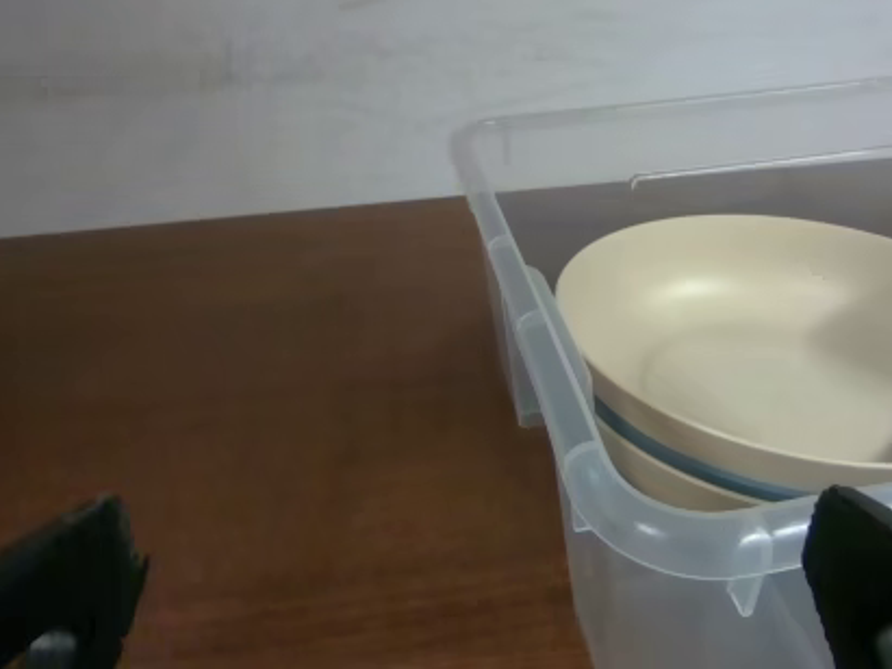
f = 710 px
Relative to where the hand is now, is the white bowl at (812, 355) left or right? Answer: right
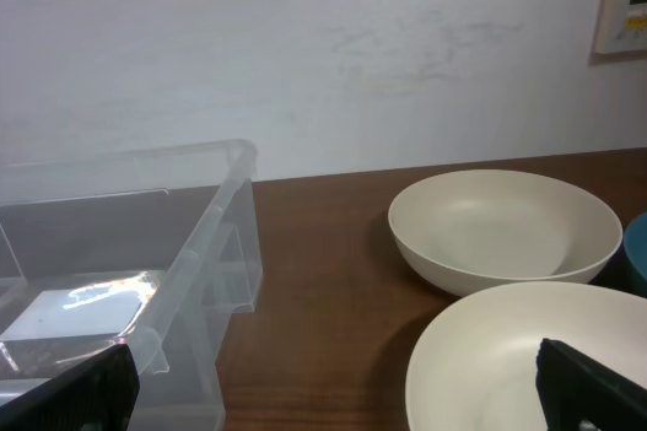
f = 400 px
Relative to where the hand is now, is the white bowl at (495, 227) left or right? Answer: right
